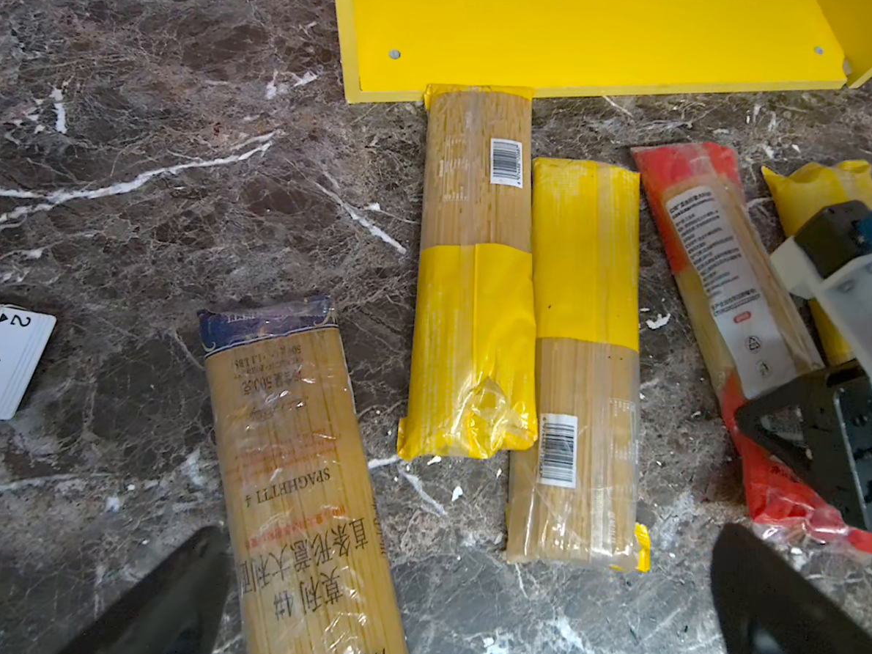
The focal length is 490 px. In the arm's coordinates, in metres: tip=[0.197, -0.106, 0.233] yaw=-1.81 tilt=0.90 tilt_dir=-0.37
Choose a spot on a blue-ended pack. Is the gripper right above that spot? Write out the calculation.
Blue-ended pack: pixel (303, 454)
Going straight down, the gripper lands at: (405, 522)
Gap right in the image: about -0.059 m
Gap up in the image: about 0.033 m
Image right, in the arm's axes = (cos(yaw), sin(yaw)) = (cos(-1.81), sin(-1.81)) = (-0.237, -0.972)
Image up, in the arm's axes = (-sin(yaw), cos(yaw)) = (0.972, -0.237)
Move = gap right * image right + gap up * image up = -0.059 * (-0.237, -0.972) + 0.033 * (0.972, -0.237) = (0.046, 0.050) m
Target = tip + move = (0.197, -0.106) + (0.046, 0.050) = (0.243, -0.056) m
Distance to move = sqrt(0.046^2 + 0.050^2) = 0.068 m
Lined up (within 0.02 m)? 0.068 >= 0.02, so no
